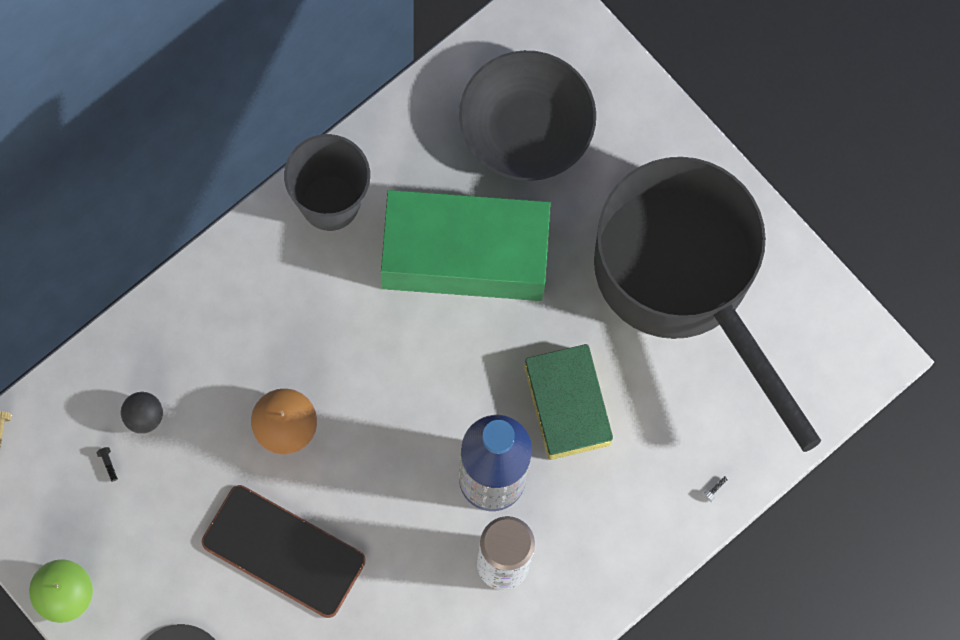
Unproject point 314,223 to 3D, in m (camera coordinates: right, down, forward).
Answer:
(-0.171, -0.100, 2.731)

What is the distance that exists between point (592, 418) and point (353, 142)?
14.57 inches

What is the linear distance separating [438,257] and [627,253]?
209 millimetres

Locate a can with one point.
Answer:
(505, 552)

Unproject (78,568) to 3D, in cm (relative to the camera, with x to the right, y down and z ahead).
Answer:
(-39.8, 24.6, 262.2)

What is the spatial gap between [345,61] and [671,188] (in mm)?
858

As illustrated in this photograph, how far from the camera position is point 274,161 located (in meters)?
3.65

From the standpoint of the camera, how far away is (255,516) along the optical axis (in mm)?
2675

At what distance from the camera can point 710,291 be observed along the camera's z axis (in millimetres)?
2749

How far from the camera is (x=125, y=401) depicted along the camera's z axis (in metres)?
2.68

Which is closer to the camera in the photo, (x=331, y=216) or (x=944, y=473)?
(x=331, y=216)

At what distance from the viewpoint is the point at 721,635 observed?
3547 mm

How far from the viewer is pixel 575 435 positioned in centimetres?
267.9

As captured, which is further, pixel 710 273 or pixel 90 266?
pixel 90 266

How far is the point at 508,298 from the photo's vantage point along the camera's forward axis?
9.004 feet

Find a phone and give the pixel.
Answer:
(283, 551)

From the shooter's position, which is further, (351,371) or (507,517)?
(351,371)

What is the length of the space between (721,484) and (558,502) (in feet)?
0.55

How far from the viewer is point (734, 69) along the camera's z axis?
3.75m
